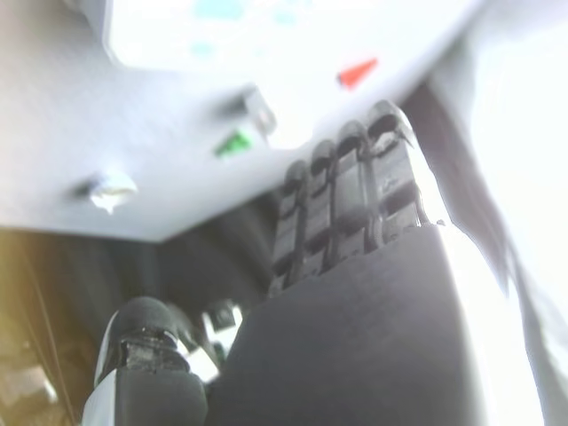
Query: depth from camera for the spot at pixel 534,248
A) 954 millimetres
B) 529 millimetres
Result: B) 529 millimetres
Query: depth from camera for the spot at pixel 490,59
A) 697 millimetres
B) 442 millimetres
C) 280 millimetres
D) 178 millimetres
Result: B) 442 millimetres
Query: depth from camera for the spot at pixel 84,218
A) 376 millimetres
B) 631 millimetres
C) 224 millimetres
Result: A) 376 millimetres
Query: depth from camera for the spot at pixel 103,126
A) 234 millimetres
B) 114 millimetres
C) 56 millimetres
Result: A) 234 millimetres
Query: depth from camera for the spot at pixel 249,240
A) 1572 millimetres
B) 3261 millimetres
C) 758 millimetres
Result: C) 758 millimetres
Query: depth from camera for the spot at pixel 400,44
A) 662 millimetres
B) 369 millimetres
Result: B) 369 millimetres
